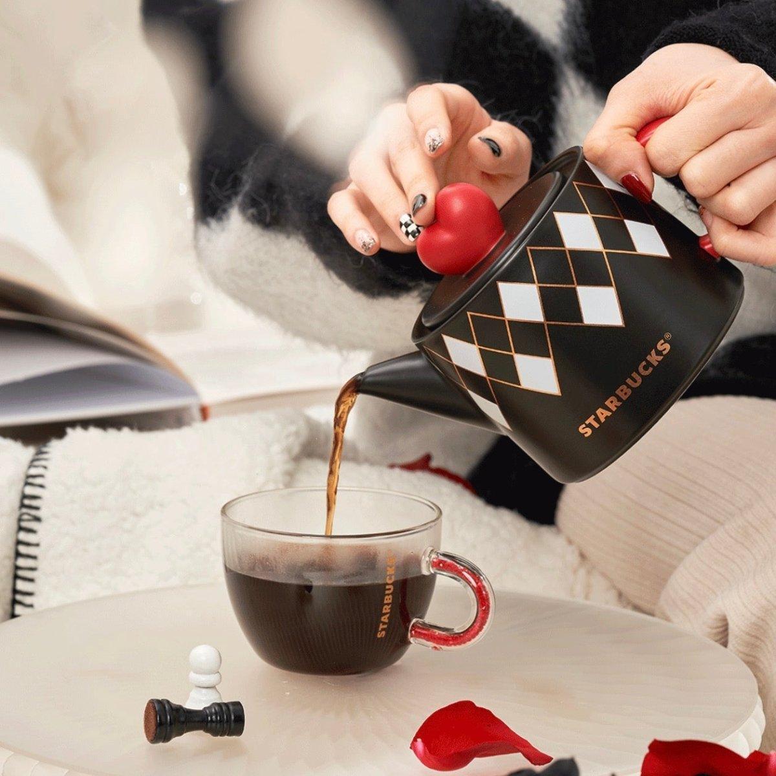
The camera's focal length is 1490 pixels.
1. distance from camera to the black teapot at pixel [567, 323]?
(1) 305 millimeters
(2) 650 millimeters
(2) 650 millimeters
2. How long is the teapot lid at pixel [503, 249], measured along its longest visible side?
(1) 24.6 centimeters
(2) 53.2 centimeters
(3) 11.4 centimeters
(3) 11.4 centimeters
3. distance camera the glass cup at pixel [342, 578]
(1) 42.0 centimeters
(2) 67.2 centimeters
(2) 67.2 centimeters
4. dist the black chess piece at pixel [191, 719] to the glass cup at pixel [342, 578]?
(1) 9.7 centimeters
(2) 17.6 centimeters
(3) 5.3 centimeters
(1) 9.7 centimeters
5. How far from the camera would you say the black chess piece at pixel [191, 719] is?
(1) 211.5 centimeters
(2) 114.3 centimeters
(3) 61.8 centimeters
(3) 61.8 centimeters
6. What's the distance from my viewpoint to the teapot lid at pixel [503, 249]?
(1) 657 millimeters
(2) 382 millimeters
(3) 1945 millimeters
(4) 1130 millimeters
(1) 657 millimeters
